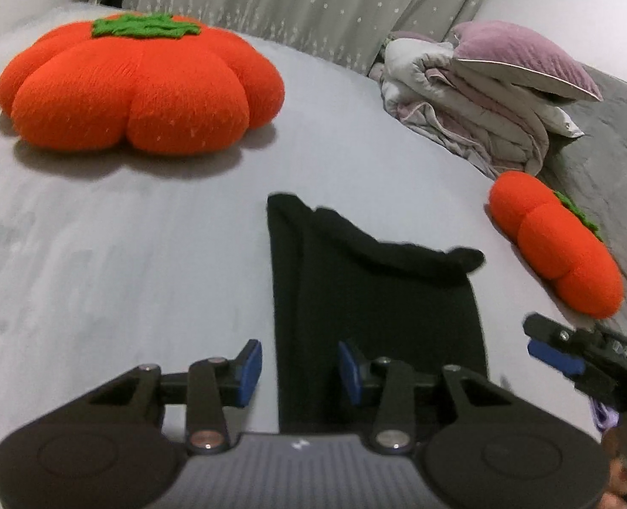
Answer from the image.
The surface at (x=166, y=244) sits 0.21 m from the camera.
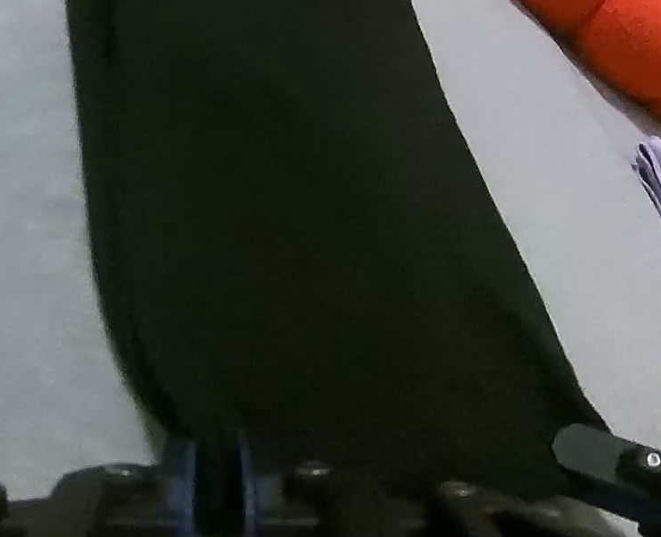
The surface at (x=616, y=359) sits 0.32 m from the camera.
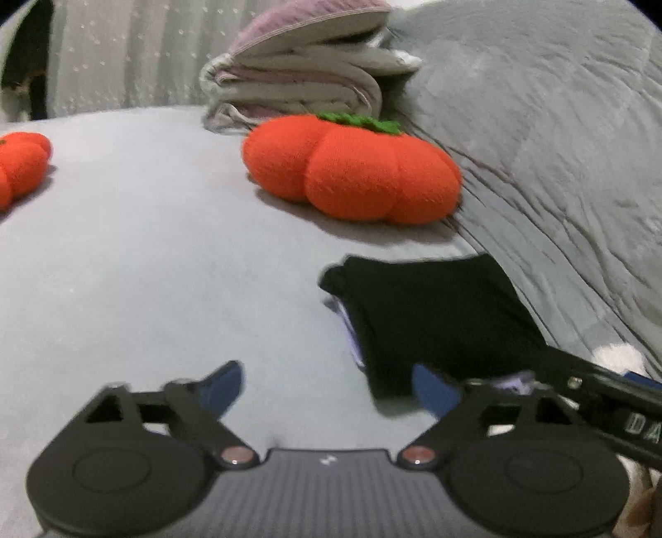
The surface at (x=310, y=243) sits 0.38 m from the camera.
